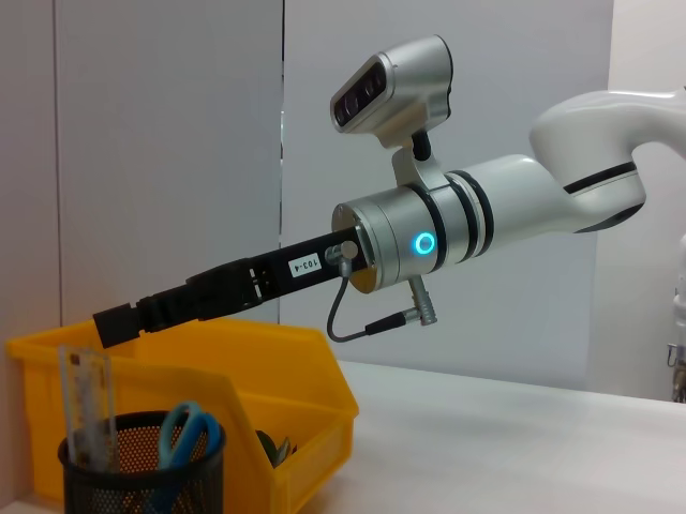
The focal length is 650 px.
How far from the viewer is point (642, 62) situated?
207.2 centimetres

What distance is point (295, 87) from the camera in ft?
2.788

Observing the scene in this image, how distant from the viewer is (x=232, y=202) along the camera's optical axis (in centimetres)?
75.2

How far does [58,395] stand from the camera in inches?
17.90

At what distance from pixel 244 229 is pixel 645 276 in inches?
73.59

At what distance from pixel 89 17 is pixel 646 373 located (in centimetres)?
223.8

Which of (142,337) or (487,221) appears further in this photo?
(142,337)

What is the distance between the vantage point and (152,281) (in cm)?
61.9

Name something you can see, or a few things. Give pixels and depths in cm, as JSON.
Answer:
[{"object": "ruler", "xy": [90, 395], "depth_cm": 30.4}]

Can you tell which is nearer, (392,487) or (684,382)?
(392,487)

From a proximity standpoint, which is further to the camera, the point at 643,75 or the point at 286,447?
the point at 643,75

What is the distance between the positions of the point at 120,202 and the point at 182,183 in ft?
0.318

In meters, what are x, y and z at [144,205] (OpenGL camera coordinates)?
(-0.175, 0.050, -0.600)

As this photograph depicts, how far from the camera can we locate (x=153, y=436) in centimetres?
37.7

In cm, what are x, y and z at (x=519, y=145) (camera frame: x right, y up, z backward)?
(21.9, 13.7, -78.1)

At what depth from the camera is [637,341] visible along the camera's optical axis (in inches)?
89.49

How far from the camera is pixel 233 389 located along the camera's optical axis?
0.394 m

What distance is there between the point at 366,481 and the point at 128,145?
0.350 m
